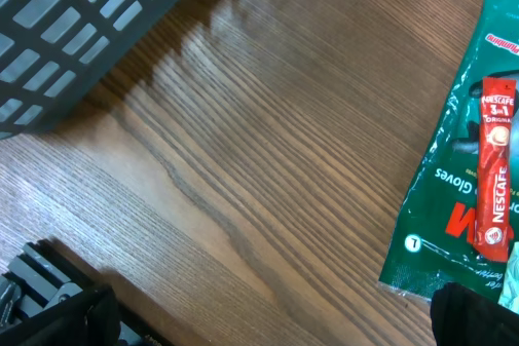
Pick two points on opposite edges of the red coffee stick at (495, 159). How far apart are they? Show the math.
Physical size ~ 15.4 cm
Edge pixels: (491, 259), (500, 79)
Size in pixels = sqrt((500 - 491)**2 + (259 - 79)**2) = 180 px
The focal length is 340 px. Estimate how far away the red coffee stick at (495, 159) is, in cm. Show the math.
Depth = focal length * physical size / size in pixels = 340 * 15.4 / 180 = 29.1 cm
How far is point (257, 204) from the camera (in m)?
0.299
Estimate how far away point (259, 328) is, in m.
0.294
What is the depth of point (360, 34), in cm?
30.5
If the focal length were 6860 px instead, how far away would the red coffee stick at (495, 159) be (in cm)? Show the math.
Depth = focal length * physical size / size in pixels = 6860 * 15.4 / 180 = 586.9 cm
